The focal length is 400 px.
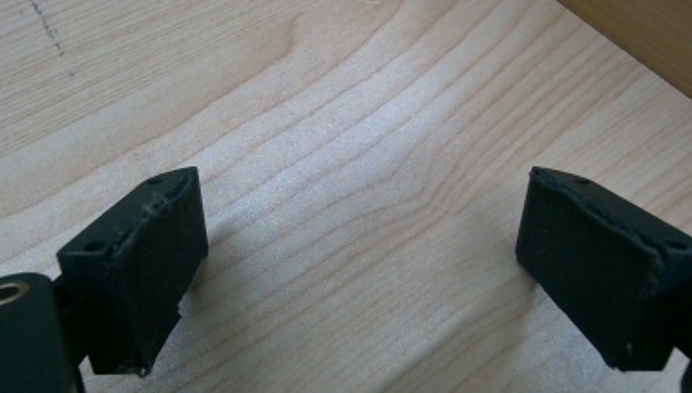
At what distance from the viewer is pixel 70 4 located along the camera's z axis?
0.13 m

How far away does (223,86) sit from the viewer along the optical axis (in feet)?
0.40

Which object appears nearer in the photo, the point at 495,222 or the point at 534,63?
the point at 495,222

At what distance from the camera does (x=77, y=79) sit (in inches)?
4.75

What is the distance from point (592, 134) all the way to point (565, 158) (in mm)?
13

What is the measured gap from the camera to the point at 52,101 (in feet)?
0.38

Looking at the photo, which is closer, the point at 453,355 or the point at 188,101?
the point at 453,355

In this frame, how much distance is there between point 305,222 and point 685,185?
10.7 centimetres

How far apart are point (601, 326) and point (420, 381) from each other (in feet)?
0.13

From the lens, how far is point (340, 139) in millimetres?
115

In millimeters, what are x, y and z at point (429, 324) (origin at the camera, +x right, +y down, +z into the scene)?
(20, 30, 94)

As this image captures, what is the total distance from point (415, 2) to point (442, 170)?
66 millimetres

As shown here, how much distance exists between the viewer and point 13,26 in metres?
0.13

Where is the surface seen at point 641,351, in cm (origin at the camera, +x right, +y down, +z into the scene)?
(4.5, 2.4, 6.1)

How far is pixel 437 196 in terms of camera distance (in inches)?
4.27

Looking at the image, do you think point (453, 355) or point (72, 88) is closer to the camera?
point (453, 355)

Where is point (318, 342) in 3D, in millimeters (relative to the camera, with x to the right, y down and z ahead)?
(-6, 34, 92)

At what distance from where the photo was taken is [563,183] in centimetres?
7.5

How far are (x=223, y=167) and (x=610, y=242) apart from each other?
0.09m

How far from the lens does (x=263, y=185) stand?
0.354 feet

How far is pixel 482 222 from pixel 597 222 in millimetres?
40
